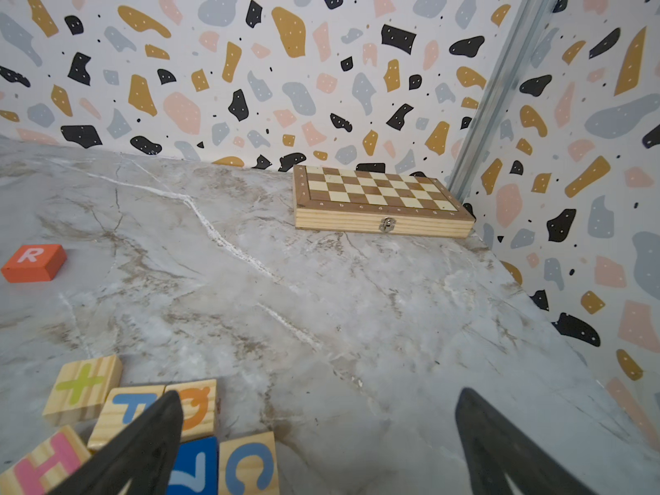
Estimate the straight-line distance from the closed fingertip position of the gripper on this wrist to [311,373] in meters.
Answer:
0.116

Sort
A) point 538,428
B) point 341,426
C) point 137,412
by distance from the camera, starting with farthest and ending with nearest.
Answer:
1. point 538,428
2. point 341,426
3. point 137,412

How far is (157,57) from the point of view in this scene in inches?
15.68

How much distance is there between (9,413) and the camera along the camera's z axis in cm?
15.4

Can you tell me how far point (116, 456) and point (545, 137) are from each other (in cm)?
50.8

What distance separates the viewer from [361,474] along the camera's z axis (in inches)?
6.47

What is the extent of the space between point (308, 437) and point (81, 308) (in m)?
0.199

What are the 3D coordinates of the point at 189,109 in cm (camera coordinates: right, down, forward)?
(-23.0, -20.9, 44.0)

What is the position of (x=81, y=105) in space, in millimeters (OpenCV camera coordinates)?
(-393, -210, 421)

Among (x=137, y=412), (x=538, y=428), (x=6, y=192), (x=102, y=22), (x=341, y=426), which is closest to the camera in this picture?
(x=137, y=412)

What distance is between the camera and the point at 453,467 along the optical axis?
17.5cm

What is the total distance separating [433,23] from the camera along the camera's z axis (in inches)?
16.14

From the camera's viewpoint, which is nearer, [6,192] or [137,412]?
[137,412]

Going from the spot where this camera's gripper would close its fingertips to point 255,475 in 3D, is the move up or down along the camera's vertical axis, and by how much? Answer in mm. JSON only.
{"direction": "down", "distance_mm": 60}

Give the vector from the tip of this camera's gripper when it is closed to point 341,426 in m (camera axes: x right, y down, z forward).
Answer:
(0.010, 0.059, 0.086)

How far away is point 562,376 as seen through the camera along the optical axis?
24.2 cm

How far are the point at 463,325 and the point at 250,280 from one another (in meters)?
0.207

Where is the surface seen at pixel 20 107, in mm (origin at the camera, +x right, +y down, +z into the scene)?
(-486, -205, 414)

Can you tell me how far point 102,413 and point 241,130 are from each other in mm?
417

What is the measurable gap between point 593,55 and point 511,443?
455mm

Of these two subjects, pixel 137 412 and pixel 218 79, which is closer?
pixel 137 412

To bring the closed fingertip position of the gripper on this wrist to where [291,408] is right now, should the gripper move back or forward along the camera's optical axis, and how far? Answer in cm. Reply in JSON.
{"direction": "forward", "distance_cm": 8.9}

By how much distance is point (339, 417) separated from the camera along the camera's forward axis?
0.185m

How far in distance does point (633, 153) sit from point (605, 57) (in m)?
0.117

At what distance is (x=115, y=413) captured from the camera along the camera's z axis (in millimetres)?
151

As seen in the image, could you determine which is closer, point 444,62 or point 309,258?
point 309,258

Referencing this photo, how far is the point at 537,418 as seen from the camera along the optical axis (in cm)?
20.9
